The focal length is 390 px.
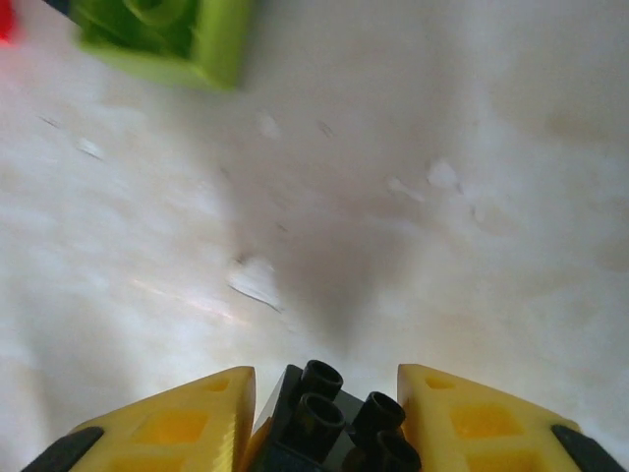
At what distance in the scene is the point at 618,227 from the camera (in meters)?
0.092

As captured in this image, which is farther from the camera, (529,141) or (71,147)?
(71,147)

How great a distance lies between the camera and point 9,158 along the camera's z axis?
0.119 m

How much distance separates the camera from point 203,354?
0.113 meters

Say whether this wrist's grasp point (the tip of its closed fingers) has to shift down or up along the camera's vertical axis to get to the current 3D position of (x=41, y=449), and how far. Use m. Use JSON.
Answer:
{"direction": "down", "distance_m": 0.034}

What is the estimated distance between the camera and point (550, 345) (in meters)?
0.096

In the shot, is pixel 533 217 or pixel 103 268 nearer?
pixel 533 217

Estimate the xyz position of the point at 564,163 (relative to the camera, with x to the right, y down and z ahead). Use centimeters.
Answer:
(6.0, -1.9, 9.3)

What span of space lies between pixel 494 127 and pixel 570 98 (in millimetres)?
18

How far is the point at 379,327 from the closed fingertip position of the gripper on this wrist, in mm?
23

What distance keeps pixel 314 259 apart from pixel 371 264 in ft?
0.051

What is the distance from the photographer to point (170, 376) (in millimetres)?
115

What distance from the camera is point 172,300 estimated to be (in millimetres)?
113

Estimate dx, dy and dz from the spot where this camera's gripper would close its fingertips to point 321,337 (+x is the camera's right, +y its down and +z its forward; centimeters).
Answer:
(0.1, -0.9, 1.3)

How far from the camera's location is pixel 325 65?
0.329ft

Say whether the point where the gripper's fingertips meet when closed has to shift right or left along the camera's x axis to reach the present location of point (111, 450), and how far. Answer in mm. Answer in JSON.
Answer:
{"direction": "left", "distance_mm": 31}

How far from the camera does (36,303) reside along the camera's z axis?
121 millimetres

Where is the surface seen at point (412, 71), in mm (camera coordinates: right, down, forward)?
(25, -43, 97)

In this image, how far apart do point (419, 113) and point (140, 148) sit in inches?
3.08

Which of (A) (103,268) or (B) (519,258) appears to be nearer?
(B) (519,258)

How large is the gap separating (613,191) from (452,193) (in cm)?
3.7

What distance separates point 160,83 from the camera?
4.22 inches

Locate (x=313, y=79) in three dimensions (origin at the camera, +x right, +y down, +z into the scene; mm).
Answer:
(0, -42, 101)

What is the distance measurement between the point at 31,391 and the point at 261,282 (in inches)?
3.44
